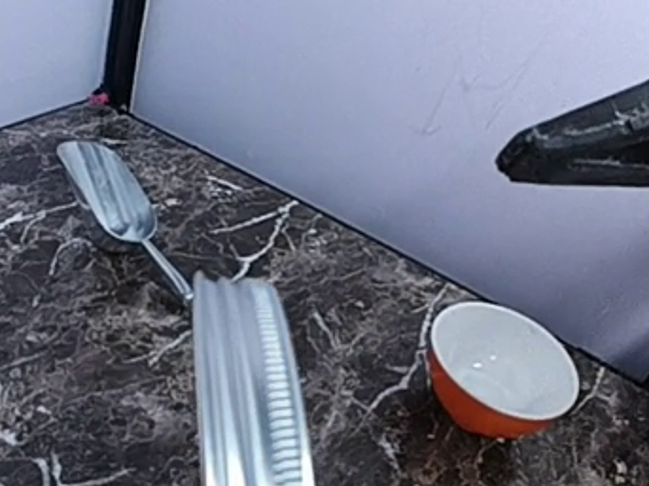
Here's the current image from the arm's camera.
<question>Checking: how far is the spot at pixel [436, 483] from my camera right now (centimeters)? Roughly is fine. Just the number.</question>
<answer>40</answer>
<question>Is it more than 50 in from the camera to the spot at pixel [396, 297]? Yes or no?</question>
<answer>No</answer>
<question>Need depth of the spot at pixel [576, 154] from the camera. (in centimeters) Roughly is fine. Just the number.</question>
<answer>13</answer>
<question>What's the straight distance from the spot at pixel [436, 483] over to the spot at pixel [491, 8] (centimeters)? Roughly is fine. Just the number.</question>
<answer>42</answer>
